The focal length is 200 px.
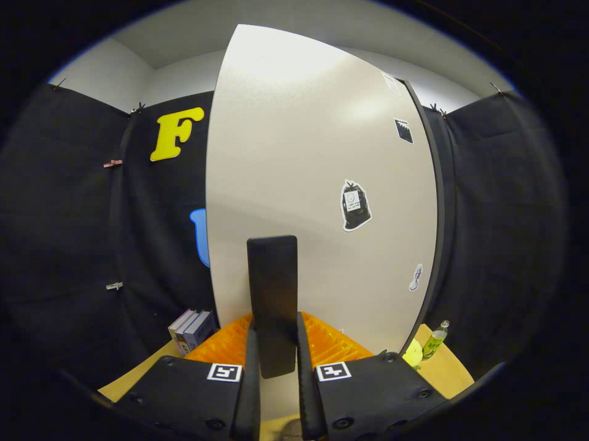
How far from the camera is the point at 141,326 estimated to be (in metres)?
0.647

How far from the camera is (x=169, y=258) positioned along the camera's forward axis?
742mm

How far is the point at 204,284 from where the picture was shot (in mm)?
753

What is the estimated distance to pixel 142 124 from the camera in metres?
0.742

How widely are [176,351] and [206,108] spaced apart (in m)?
1.232

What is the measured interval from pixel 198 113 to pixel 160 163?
1.109ft

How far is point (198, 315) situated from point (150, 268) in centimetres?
45.9

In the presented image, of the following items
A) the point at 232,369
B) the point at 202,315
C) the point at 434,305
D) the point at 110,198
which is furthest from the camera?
the point at 434,305

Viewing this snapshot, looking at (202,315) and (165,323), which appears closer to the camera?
(202,315)

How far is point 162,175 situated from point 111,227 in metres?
0.389

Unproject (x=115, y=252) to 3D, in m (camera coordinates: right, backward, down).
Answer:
(-0.831, -0.650, 0.159)

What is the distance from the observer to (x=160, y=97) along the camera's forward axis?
780mm

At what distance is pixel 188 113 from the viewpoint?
2.509 feet

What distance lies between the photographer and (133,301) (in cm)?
66.1

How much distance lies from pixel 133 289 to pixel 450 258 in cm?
164.9

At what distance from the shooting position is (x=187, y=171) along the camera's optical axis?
76.7cm

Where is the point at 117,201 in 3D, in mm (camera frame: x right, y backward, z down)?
(-840, -681, -117)

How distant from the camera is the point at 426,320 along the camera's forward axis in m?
0.856

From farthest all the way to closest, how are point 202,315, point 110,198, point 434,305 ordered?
point 434,305
point 110,198
point 202,315

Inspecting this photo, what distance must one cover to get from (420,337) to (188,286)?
104.0 centimetres

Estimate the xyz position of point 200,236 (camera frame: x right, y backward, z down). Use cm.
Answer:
(-38.4, -75.7, 7.4)

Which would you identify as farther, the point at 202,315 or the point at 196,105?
the point at 196,105
